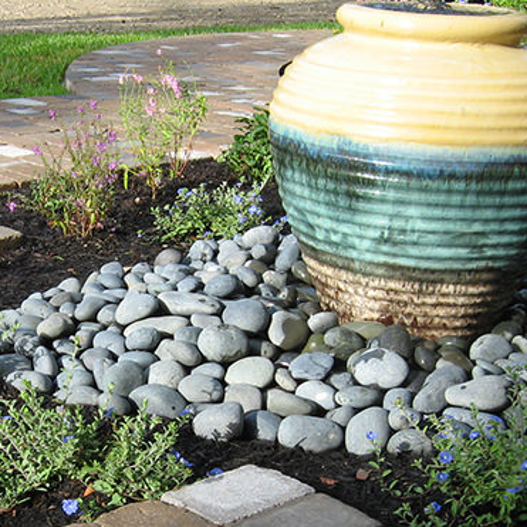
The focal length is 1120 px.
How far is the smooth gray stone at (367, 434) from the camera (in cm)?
321.3
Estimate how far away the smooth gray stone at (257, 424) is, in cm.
331.4
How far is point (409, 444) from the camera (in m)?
3.150
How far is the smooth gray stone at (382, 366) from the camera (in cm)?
347.3
